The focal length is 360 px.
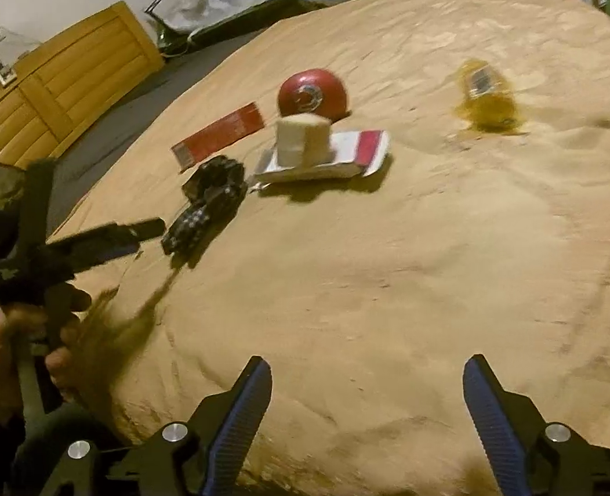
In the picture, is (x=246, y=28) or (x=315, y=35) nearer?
(x=315, y=35)

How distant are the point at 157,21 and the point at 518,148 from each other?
84.26 inches

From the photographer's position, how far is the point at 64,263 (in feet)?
0.763

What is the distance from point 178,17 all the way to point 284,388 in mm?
2154

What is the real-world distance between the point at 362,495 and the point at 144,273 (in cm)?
29.6

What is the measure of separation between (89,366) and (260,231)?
22.9cm

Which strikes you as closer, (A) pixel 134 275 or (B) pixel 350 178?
(B) pixel 350 178

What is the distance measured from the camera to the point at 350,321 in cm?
21.2

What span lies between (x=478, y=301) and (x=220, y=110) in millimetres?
582

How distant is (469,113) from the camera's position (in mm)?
282

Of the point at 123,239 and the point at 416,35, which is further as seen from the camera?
the point at 416,35

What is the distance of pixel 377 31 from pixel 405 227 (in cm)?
63.0

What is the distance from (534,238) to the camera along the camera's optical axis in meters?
0.189

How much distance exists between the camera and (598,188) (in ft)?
0.617

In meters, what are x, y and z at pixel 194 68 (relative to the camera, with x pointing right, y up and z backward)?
(-0.441, 0.671, -1.183)

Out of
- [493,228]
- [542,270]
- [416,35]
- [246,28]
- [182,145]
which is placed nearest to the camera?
[542,270]

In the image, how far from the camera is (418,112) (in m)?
0.342

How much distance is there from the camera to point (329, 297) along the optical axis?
0.231 meters

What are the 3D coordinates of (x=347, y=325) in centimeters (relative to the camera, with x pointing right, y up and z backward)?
(2.5, -4.7, -21.1)

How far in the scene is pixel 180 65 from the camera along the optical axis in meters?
1.418

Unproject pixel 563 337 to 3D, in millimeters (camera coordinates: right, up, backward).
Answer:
(132, -46, -144)

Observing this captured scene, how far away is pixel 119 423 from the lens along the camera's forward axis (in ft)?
0.848

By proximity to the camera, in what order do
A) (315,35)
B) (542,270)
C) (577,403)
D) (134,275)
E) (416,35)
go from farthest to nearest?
(315,35), (416,35), (134,275), (542,270), (577,403)
